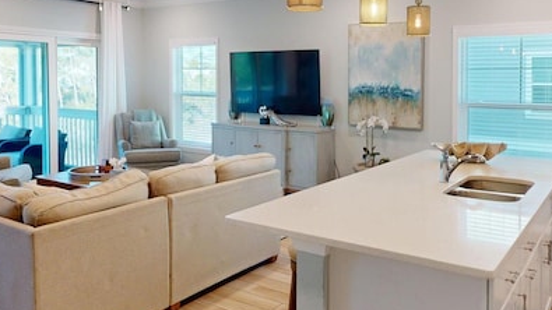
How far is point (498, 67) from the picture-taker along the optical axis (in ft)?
16.6

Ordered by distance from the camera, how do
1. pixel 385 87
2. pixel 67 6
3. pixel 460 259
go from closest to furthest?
pixel 460 259
pixel 385 87
pixel 67 6

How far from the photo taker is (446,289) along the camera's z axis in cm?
179

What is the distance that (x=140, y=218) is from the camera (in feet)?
9.93

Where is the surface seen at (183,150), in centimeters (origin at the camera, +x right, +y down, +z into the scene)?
(-134, -8, 764)

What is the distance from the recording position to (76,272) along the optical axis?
2716 mm

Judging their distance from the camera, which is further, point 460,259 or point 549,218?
point 549,218

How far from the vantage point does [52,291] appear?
260 cm

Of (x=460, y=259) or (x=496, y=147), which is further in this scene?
(x=496, y=147)

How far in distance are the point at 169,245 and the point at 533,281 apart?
201 centimetres

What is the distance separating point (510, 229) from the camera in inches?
76.3

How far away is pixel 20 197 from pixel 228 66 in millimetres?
4563

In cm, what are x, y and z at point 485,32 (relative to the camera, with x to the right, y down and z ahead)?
(206, -120, 503)

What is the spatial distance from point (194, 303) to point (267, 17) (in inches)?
163

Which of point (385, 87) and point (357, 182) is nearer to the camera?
point (357, 182)

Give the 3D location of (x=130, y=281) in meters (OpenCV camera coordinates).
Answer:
(-0.82, 0.71, 3.00)

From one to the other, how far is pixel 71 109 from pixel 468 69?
5.13m

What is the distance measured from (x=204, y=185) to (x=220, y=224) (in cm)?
30

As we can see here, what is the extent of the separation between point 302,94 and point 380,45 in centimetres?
115

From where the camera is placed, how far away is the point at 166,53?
301 inches

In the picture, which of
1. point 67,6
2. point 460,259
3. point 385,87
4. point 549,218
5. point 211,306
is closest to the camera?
point 460,259

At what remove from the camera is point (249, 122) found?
22.5 feet

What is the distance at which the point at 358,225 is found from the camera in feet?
6.59
